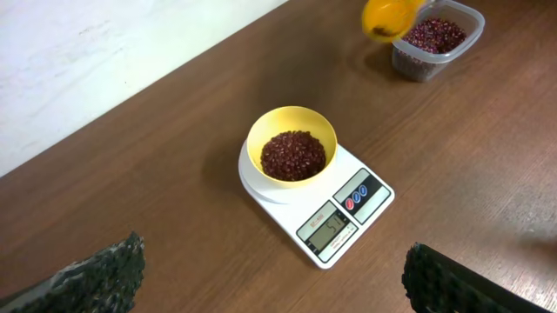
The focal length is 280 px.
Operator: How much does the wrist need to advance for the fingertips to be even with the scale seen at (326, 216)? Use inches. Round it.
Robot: 10
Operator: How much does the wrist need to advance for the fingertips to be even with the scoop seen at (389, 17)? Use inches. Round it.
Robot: 14
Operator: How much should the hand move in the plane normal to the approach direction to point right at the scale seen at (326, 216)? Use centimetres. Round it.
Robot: right by 7; down by 17
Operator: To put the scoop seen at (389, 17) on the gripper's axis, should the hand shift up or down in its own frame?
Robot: up
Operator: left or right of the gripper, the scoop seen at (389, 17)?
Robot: right
